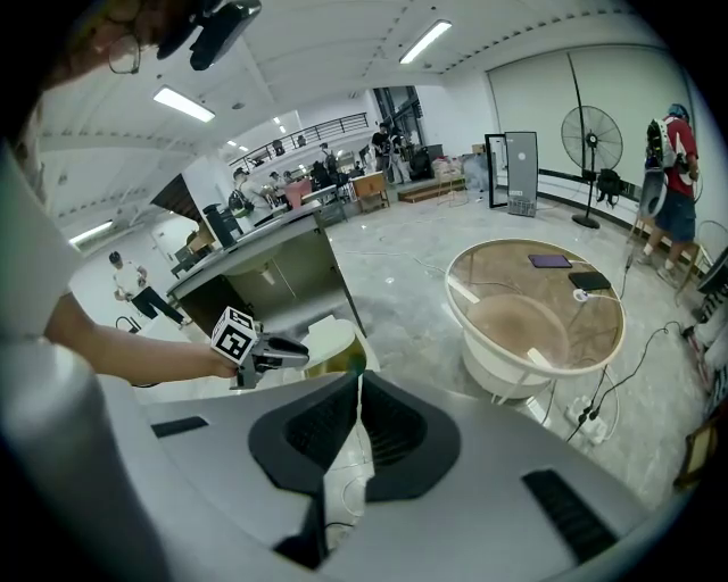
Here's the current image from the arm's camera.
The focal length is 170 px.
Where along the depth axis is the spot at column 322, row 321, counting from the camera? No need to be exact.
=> 645 mm
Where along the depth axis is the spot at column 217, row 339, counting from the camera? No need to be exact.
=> 248 mm
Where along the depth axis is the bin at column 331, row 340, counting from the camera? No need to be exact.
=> 532 mm
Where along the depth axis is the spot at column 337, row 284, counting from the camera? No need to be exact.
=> 1262 mm
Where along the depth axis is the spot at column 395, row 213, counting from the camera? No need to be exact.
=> 2964 mm
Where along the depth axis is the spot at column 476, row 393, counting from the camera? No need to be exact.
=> 587 mm
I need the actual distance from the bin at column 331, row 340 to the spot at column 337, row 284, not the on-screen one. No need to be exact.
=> 763 mm
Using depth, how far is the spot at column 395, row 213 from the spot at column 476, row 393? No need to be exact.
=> 3008 mm
